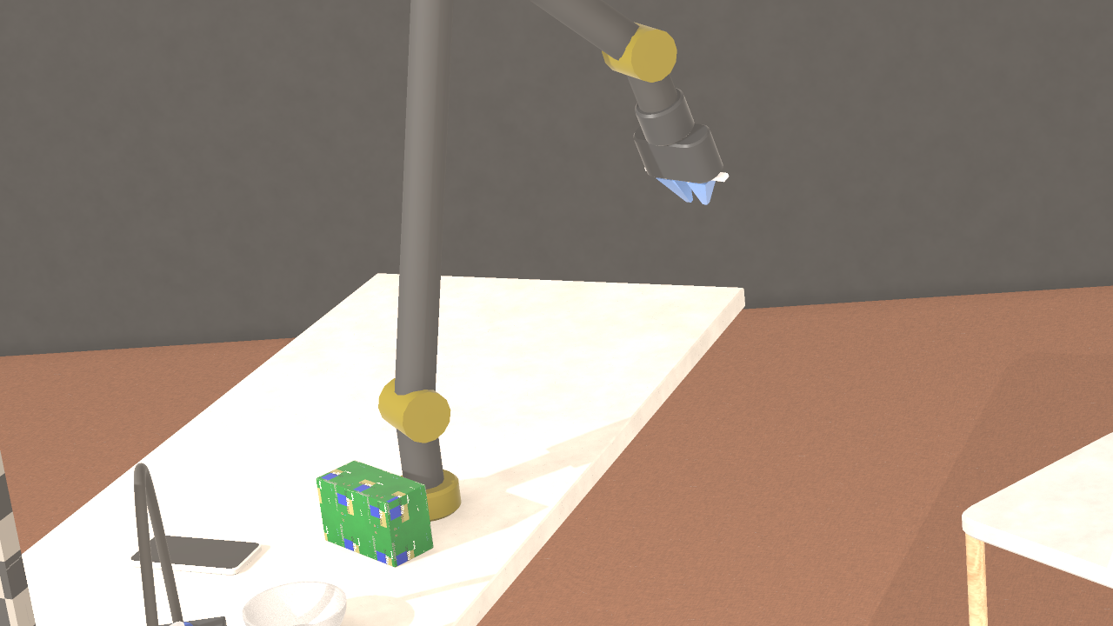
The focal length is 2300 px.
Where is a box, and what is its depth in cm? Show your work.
Position in the image: (375, 513)
Edges: (318, 494), (432, 533)
Apparent span = sqrt((432 - 318)**2 + (533 - 494)**2) = 120 px
Physical span ~ 13.9 cm
Depth = focal length * physical span / apparent span = 2300 * 13.9 / 120 = 266.4 cm
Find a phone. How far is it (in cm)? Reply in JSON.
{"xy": [203, 555], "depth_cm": 259.7}
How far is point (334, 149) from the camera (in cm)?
561.7
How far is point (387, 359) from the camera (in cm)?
313.5
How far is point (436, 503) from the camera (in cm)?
262.9
